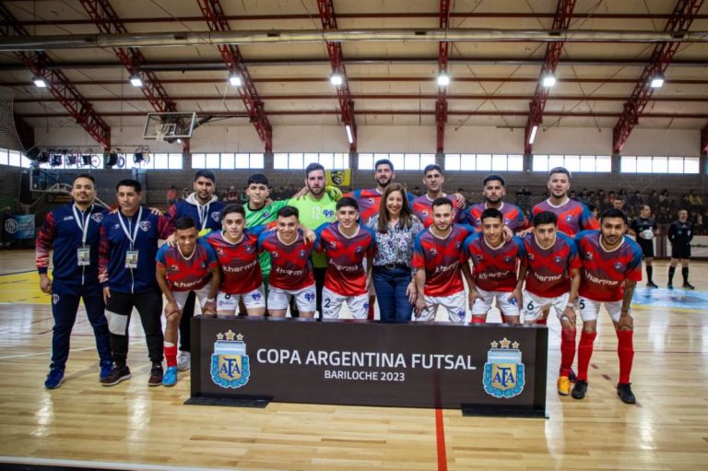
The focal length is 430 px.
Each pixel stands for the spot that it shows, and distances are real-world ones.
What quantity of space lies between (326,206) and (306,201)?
241 mm

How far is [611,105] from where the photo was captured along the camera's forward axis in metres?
20.4

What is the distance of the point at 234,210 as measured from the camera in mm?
4094

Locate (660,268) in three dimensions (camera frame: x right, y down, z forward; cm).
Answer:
(1093, 118, 1534)

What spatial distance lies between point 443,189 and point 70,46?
1706cm

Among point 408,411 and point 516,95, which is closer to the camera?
point 408,411

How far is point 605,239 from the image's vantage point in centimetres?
396

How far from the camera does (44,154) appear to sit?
64.4 ft

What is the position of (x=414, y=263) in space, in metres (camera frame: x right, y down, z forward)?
(0.58, 0.27, 4.16)

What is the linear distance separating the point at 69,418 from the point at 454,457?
3092mm

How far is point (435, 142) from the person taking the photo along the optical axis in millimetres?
22328

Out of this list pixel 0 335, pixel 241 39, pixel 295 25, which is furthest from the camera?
pixel 295 25

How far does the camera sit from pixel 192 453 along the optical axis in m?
3.01

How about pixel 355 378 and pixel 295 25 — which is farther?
pixel 295 25

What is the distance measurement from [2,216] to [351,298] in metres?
23.9

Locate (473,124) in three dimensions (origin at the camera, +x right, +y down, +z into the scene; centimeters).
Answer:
(613, -568, 2208)

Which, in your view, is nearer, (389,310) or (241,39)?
(389,310)

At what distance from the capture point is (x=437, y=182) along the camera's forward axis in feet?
15.4

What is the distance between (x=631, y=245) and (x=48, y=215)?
5.60 meters

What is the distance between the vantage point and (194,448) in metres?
3.07

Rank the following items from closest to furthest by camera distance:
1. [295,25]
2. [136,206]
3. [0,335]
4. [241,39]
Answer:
1. [136,206]
2. [0,335]
3. [241,39]
4. [295,25]

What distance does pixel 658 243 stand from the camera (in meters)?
19.1

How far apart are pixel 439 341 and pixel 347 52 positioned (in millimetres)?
16945
